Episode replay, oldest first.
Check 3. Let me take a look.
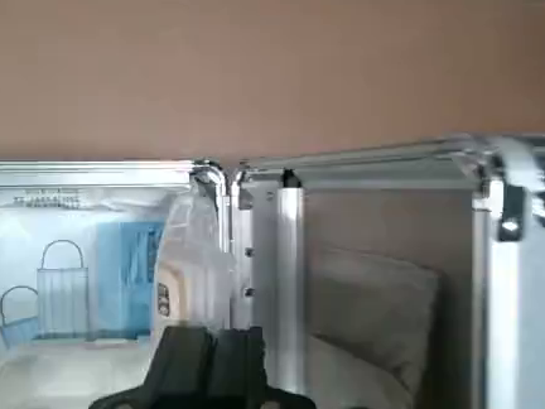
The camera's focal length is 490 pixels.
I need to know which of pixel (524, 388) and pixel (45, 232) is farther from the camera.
pixel (45, 232)
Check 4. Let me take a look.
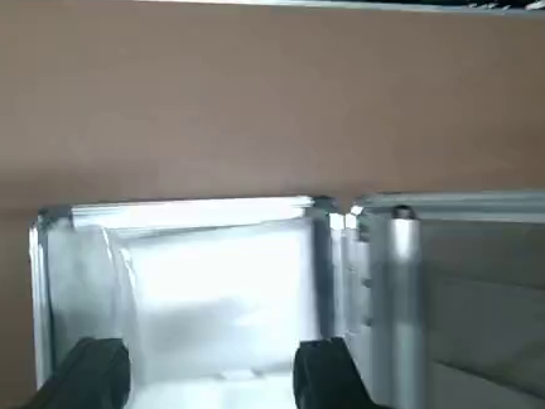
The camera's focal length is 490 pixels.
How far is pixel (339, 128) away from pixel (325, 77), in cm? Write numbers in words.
four centimetres
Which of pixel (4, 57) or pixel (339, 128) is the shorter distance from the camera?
pixel (4, 57)
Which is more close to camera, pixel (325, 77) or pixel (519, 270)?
pixel (519, 270)
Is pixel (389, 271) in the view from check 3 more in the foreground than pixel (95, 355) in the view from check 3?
yes
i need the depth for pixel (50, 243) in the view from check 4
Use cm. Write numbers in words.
twenty-four centimetres
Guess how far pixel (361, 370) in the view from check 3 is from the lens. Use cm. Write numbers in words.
twenty centimetres
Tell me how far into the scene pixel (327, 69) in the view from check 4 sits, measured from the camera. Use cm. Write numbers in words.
forty centimetres
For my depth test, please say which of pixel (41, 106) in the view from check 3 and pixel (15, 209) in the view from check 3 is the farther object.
pixel (41, 106) in the view from check 3
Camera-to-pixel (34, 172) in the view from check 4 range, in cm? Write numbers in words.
thirty-three centimetres
